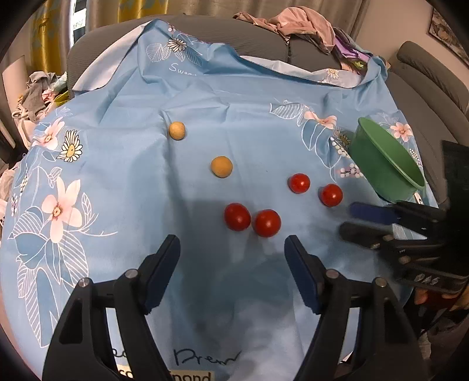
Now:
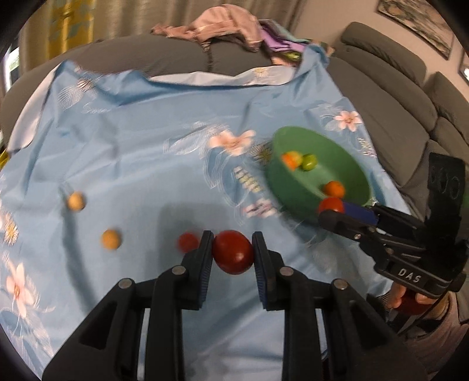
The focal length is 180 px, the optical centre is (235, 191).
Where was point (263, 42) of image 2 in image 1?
[335, 47]
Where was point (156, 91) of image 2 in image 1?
[243, 68]
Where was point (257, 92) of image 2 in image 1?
[330, 90]
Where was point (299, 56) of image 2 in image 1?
[364, 66]
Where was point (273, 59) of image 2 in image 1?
[342, 64]
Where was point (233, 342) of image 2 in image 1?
hidden
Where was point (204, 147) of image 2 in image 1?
[301, 118]
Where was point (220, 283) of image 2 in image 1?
[325, 224]
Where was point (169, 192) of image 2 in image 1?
[275, 144]
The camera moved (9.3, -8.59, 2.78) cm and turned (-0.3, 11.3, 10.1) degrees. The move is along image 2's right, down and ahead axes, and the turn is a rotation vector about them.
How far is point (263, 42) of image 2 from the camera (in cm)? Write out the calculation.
In image 1: (335, 47)
Lens distortion: too large to triangulate
Depth: about 50.8 cm
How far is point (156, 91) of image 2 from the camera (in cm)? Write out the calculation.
In image 1: (243, 68)
Lens distortion: too large to triangulate
Depth: about 43.0 cm
